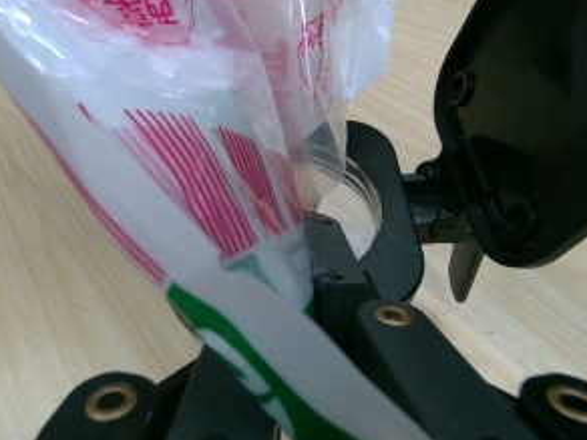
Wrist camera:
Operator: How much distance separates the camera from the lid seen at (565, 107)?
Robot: About 94 mm
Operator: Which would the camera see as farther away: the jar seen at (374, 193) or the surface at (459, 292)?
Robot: The surface at (459, 292)
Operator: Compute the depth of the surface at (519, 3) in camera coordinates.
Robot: About 111 mm
